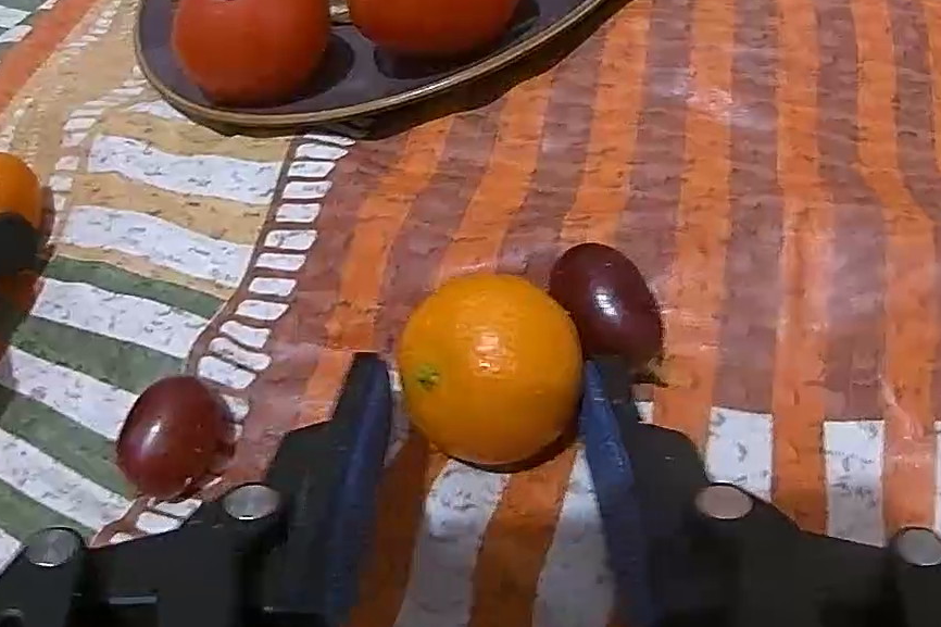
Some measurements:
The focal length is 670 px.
If the arm is centered on the dark fruit at 175,437 and needs to be centered on the small orange at 489,359, does it move left or right in the camera view?
Answer:
Right
Someone behind the camera is looking at the dark fruit at 175,437. Which way should they turn their head to see the small orange at 489,359, left or right?
Answer:
Right
Would the red tomato at 254,21 have a bigger row number than the small orange at 489,359 in an image array where row 0 is the top?
Answer:
No
